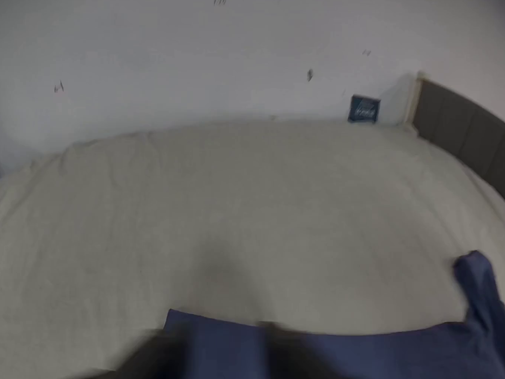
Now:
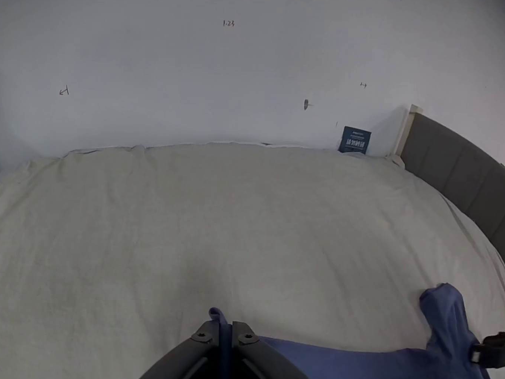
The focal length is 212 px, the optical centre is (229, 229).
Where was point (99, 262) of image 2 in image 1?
[102, 249]
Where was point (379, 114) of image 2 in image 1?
[386, 82]
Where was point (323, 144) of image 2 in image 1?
[332, 115]
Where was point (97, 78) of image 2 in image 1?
[91, 70]
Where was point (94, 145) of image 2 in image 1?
[96, 137]
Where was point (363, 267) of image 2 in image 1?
[392, 234]
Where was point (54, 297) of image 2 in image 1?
[56, 291]
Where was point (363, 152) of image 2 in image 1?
[374, 121]
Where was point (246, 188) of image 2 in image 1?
[257, 160]
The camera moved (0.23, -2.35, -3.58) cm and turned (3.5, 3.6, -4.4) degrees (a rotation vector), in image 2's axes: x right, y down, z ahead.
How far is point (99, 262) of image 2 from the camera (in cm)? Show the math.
Match in image 1: (102, 249)
Lens distortion: too large to triangulate
Estimated depth ≈ 30.5 cm
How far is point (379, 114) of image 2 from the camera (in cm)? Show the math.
Match in image 1: (386, 82)
Lens distortion: too large to triangulate
Estimated depth ≈ 75.9 cm
